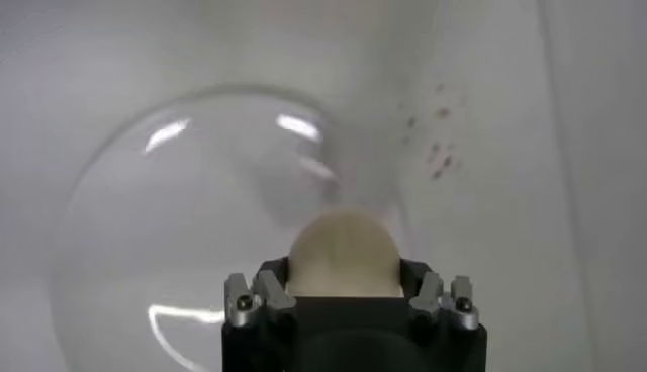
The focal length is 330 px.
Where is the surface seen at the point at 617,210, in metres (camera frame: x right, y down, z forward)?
(0.346, 0.028, 0.391)

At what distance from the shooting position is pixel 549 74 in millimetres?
399

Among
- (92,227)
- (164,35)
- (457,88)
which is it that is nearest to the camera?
(92,227)

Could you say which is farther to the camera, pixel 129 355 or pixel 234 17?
pixel 234 17

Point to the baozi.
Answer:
[342, 253]

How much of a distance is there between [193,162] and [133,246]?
94mm

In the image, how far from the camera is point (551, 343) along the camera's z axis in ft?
1.210

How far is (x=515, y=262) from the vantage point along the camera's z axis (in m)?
0.370

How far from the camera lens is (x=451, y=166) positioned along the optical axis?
14.50 inches

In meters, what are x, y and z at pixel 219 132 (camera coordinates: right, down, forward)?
(-0.104, -0.053, 0.319)

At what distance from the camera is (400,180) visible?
357 millimetres

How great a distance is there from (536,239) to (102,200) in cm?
45.1

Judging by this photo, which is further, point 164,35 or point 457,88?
point 457,88

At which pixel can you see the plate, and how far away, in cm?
(152, 243), 30.9 cm

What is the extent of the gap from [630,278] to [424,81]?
33.0cm

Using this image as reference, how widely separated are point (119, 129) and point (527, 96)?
1.471ft

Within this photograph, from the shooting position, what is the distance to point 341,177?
1.119ft

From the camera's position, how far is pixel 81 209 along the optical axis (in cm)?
28.8

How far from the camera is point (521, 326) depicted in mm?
365
